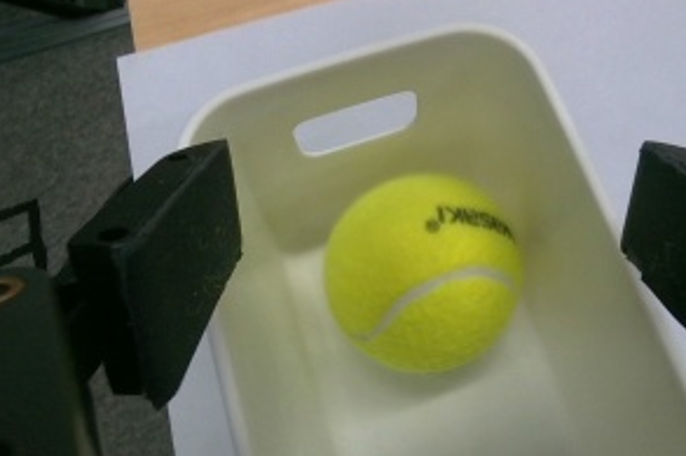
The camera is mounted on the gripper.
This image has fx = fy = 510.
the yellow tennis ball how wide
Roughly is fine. 6 centimetres
